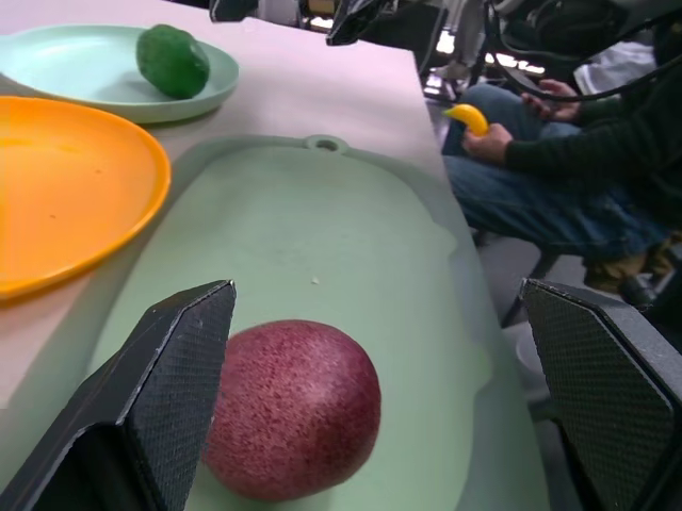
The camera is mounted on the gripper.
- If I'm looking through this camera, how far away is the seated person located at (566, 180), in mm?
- Roughly 854 millimetres
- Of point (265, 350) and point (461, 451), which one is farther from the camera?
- Point (461, 451)
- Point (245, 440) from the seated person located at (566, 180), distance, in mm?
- Roughly 904 millimetres
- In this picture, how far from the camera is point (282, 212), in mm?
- Roughly 272 millimetres
